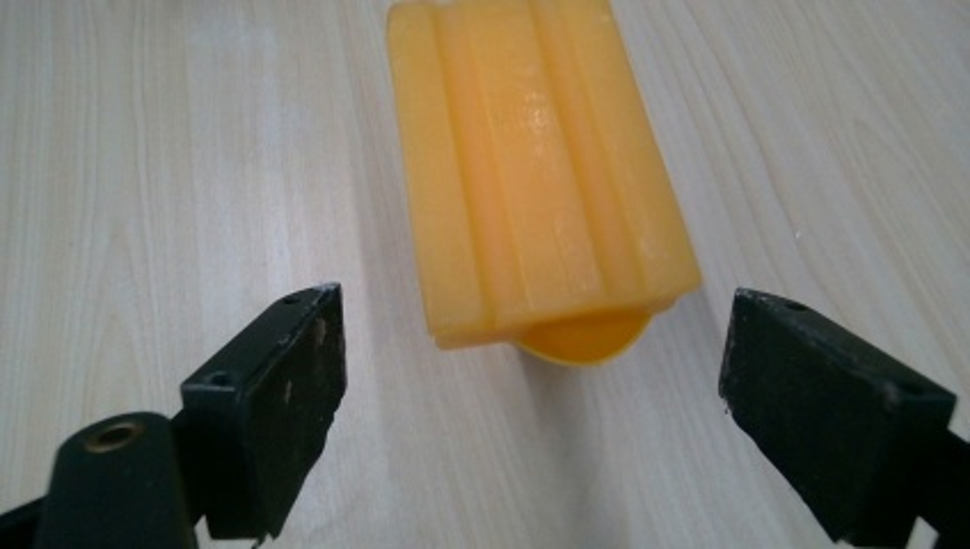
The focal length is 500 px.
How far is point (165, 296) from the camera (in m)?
0.22
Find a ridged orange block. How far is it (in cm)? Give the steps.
Pixel: (557, 259)
Opposite edges: (409, 194), (661, 162)
Apparent size = sqrt((661 - 409)**2 + (194 - 162)**2) = 254 px
Actual size ~ 6.9 cm
Depth = focal length * actual size / apparent size = 500 * 6.9 / 254 = 13.6 cm
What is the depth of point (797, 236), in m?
0.22
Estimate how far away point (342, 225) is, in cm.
22.8
